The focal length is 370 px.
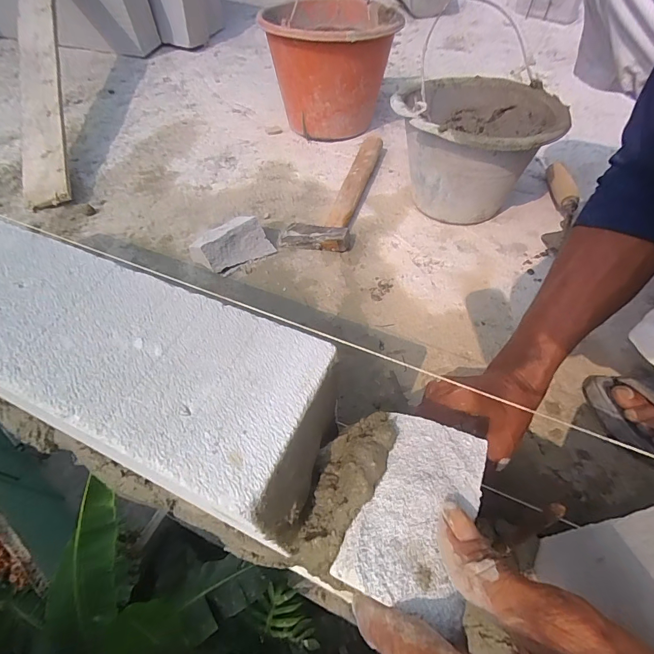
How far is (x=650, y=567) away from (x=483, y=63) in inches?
52.60

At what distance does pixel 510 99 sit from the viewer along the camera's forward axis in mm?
608

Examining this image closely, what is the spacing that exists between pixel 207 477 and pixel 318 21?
98.3 cm

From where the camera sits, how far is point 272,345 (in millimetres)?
215

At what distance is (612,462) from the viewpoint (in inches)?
15.93

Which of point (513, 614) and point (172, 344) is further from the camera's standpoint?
point (172, 344)

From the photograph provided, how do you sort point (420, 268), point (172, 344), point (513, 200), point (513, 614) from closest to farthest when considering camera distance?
point (513, 614) < point (172, 344) < point (420, 268) < point (513, 200)

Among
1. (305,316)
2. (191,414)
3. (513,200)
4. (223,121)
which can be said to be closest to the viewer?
(191,414)

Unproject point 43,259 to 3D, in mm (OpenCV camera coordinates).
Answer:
(-199, -47, 263)

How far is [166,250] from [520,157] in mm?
566

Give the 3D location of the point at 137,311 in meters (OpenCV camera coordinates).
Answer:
(-0.118, -0.010, 0.233)

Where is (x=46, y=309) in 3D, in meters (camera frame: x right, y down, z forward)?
(-0.176, -0.011, 0.236)

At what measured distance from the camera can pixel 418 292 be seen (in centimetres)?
55.2

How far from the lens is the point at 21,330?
0.227m

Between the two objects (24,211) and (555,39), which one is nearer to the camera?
(24,211)

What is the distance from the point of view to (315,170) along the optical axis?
2.519ft

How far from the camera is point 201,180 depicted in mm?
755

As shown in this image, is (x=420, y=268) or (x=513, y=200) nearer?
(x=420, y=268)

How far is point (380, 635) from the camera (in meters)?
0.158

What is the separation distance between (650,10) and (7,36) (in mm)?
1836

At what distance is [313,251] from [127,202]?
1.308ft

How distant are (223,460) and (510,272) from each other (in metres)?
0.537

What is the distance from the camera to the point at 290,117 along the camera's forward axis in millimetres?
827
